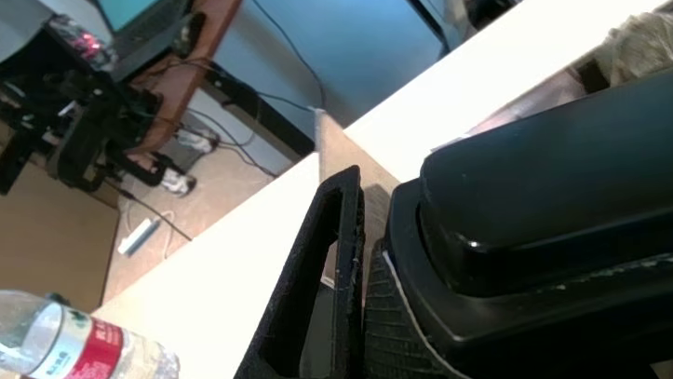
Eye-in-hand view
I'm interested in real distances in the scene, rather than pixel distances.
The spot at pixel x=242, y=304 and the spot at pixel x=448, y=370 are 510 mm apart.
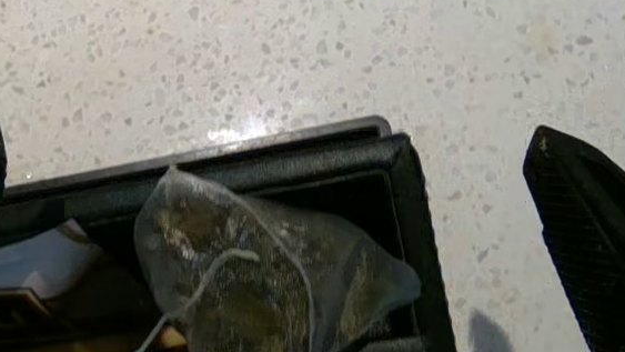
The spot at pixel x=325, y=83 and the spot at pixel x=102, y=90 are 82 mm apart.
